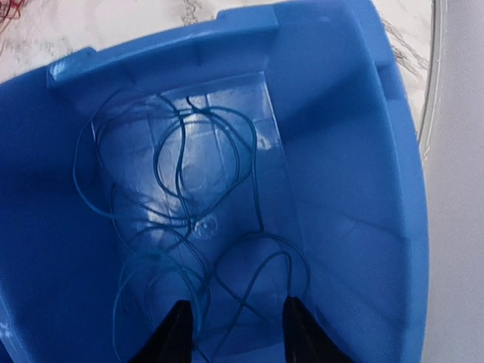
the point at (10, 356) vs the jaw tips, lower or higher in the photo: Lower.
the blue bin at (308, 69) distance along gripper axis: 5 cm.
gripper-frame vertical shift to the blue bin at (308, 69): Up by 8 cm.
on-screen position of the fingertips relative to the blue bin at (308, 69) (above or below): Below.
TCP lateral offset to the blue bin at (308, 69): Right by 3 cm.
